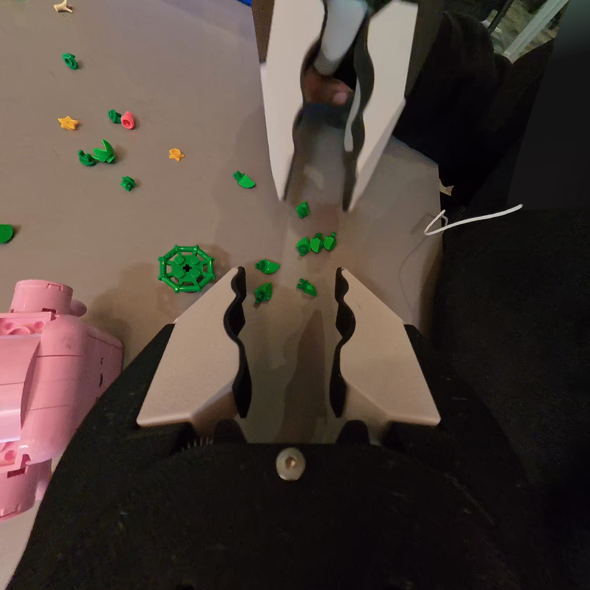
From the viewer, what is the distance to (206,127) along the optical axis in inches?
7.80

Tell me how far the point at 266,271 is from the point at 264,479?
12.9 centimetres

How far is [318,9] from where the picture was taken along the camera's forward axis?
0.396ft

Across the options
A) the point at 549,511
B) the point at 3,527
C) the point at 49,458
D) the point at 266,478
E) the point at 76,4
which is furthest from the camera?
the point at 76,4

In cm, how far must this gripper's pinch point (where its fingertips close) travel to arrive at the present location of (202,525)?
12.4

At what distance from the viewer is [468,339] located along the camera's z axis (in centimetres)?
15.8

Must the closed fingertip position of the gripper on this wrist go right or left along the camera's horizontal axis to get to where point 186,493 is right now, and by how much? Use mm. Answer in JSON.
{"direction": "left", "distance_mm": 20}

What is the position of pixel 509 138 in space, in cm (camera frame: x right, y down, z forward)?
(20.0, -14.6, 23.1)

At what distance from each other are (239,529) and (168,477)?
0.02 metres

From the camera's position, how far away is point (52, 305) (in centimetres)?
9.2

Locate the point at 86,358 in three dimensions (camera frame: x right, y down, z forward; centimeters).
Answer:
(-7.8, 2.4, 9.2)

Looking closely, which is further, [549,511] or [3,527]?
[549,511]

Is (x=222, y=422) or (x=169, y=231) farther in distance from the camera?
(x=169, y=231)

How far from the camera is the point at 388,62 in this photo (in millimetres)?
130

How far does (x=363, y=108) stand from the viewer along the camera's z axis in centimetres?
13.6

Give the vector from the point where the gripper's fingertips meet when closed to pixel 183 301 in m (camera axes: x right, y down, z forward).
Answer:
(-0.066, 0.018, -0.005)

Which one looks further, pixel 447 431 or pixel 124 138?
pixel 124 138

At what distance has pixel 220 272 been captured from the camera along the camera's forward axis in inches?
6.33

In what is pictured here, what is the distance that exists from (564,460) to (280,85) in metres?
0.23

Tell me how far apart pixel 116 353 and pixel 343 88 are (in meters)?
0.23

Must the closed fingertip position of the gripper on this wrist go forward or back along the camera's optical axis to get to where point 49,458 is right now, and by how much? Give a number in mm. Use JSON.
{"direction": "back", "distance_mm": 76}

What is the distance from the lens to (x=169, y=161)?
17.7 cm

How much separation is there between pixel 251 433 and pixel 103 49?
0.987 feet

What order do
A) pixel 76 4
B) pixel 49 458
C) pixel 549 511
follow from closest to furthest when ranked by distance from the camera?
1. pixel 49 458
2. pixel 549 511
3. pixel 76 4

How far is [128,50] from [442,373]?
0.31 m

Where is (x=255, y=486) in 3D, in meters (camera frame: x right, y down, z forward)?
(-0.007, 0.036, 0.047)

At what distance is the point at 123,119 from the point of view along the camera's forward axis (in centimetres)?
17.0
